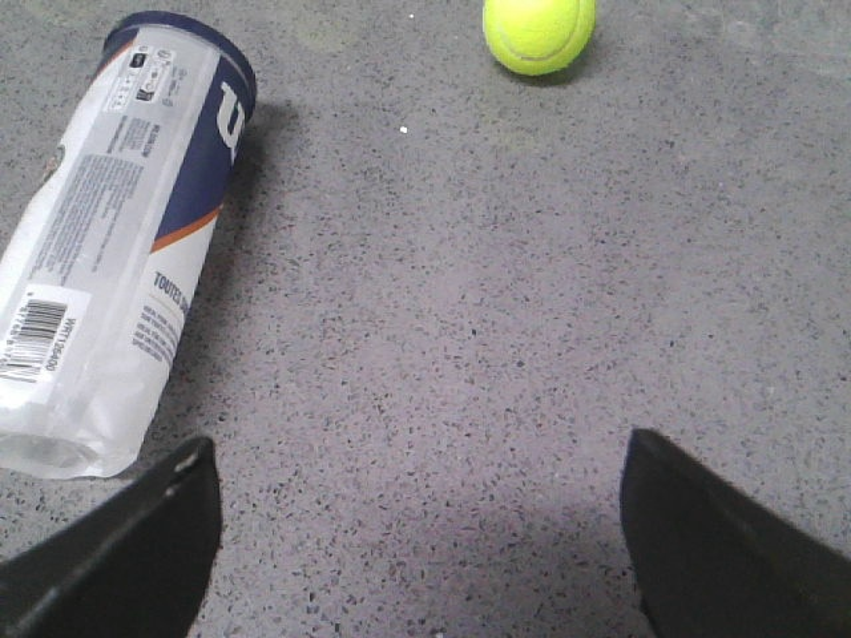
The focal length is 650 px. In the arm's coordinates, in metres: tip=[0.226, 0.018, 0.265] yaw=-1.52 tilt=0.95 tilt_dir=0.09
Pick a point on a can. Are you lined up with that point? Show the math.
Can: pixel (104, 255)
Going straight down, the gripper lands at: (464, 623)
Offset right in the image: about -0.132 m
Offset up in the image: about 0.121 m
Image right, in the arm's axes = (cos(yaw), sin(yaw)) = (cos(-1.52), sin(-1.52)) = (0.051, -0.999)
Image up, in the arm's axes = (-sin(yaw), cos(yaw)) = (0.999, 0.051)
Move = offset right * image right + offset up * image up = -0.132 * (0.051, -0.999) + 0.121 * (0.999, 0.051) = (0.114, 0.138) m
New position = tip + move = (0.226, 0.018) + (0.114, 0.138) = (0.340, 0.156) m
Length of the move = sqrt(0.114^2 + 0.138^2) = 0.179 m
Lined up (within 0.02 m)? 0.179 >= 0.02, so no
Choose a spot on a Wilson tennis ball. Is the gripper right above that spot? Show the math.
Wilson tennis ball: pixel (536, 36)
Going straight down, the gripper lands at: (464, 623)
Offset right in the image: about 0.056 m
Offset up in the image: about 0.298 m
Image right, in the arm's axes = (cos(yaw), sin(yaw)) = (cos(-1.52), sin(-1.52)) = (0.051, -0.999)
Image up, in the arm's axes = (-sin(yaw), cos(yaw)) = (0.999, 0.051)
Move = offset right * image right + offset up * image up = 0.056 * (0.051, -0.999) + 0.298 * (0.999, 0.051) = (0.301, -0.041) m
New position = tip + move = (0.226, 0.018) + (0.301, -0.041) = (0.527, -0.023) m
Length of the move = sqrt(0.301^2 + (-0.041)^2) = 0.304 m
Lined up (within 0.02 m)? 0.304 >= 0.02, so no
